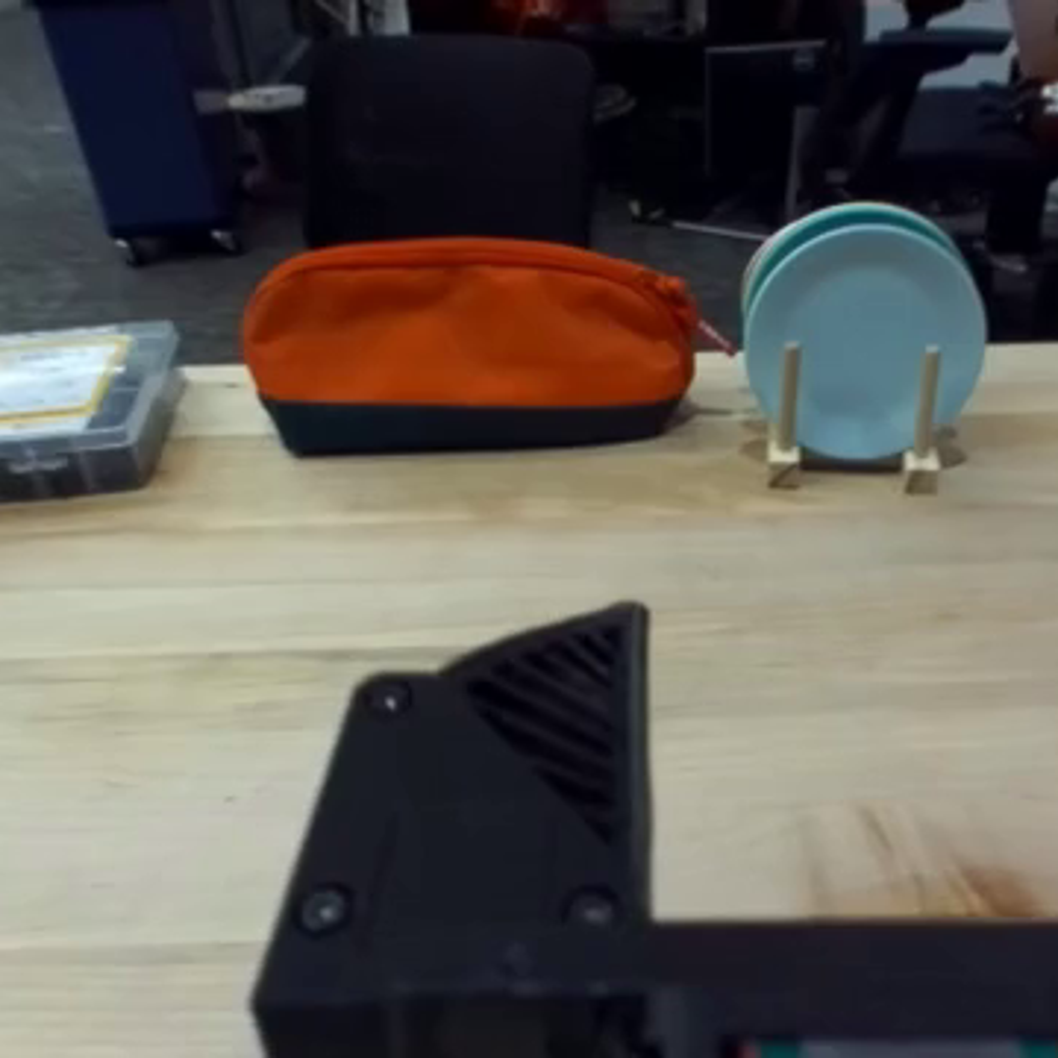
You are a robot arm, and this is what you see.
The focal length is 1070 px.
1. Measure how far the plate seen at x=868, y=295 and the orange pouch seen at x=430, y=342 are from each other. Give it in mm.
~223 millimeters
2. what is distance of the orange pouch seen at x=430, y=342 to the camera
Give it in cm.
~55.4 centimeters
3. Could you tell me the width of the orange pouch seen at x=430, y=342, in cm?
~10.7 centimeters
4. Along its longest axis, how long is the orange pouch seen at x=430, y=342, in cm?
~23.4 centimeters
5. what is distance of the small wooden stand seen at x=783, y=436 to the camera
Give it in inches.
~21.0 inches
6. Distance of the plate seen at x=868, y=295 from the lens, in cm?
~50.7 centimeters
